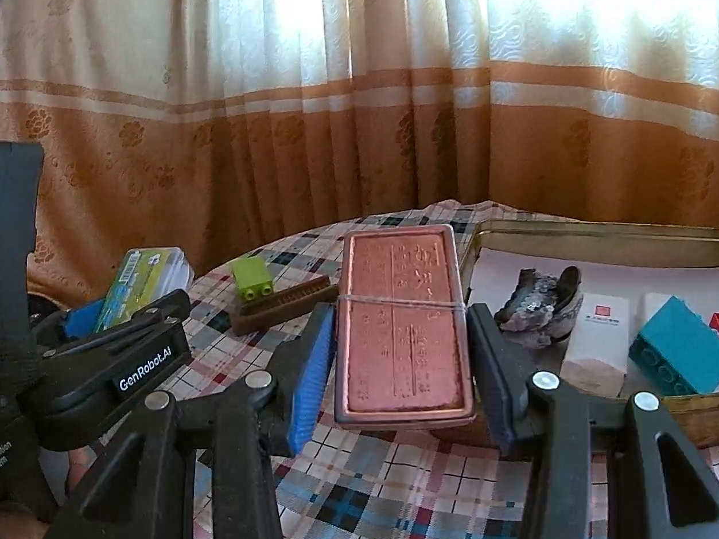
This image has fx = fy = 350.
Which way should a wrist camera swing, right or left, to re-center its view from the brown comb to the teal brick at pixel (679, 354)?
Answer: Right
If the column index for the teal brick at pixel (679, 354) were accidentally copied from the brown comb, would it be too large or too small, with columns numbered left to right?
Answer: Too small
